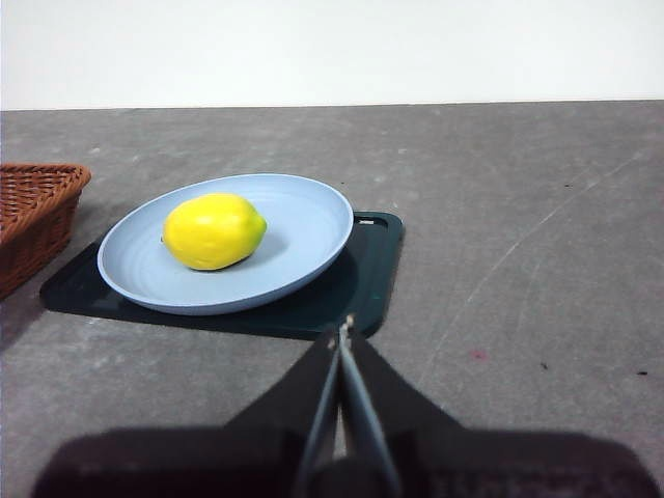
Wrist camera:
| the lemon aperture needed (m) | 0.069 |
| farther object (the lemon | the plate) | plate |
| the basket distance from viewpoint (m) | 0.366 |
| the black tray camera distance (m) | 0.344 |
